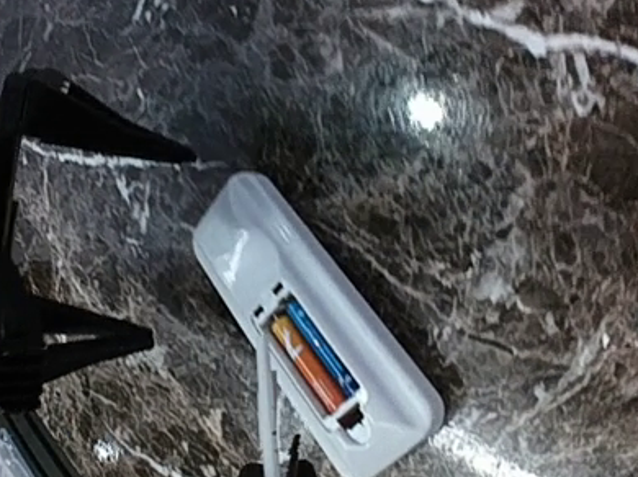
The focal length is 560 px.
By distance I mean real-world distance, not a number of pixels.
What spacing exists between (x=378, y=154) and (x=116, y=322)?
153 millimetres

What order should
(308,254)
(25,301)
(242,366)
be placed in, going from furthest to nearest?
(242,366)
(308,254)
(25,301)

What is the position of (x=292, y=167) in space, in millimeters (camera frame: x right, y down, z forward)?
(-11, -30, 236)

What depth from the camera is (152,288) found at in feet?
0.957

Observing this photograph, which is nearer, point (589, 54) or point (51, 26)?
point (589, 54)

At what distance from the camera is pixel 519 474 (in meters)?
0.173

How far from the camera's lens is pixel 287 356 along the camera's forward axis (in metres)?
0.211

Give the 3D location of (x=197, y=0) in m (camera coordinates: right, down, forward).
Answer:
(-0.064, -0.128, 0.277)

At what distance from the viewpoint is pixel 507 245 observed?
180 millimetres

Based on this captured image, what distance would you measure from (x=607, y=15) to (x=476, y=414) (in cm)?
14.1

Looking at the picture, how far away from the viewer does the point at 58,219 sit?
1.181 feet

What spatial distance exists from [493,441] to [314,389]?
6.8 centimetres

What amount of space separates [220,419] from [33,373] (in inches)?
5.41

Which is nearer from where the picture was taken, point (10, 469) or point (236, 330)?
point (236, 330)

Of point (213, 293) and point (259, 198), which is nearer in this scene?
point (259, 198)

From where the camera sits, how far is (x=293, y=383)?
0.686 ft

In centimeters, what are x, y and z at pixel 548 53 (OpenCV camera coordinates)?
(7.8, -6.1, 17.1)

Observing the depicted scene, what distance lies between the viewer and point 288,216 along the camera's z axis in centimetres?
22.0

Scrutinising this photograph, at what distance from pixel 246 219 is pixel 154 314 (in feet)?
0.330

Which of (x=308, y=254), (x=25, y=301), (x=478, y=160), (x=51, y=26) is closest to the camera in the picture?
(x=25, y=301)

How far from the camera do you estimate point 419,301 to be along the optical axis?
19.9 cm

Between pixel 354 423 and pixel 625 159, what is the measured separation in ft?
0.414

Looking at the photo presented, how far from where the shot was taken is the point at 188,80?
278 millimetres
